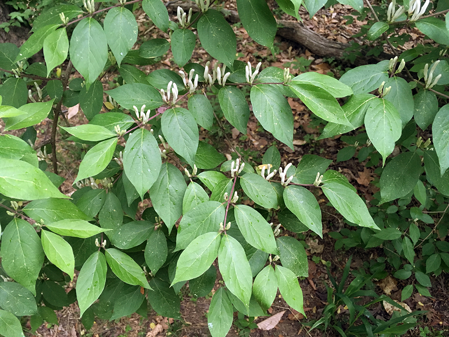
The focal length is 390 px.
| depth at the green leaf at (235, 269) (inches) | 12.2 |
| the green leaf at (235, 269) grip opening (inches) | 0.9 |
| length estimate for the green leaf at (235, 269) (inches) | 2.4 |
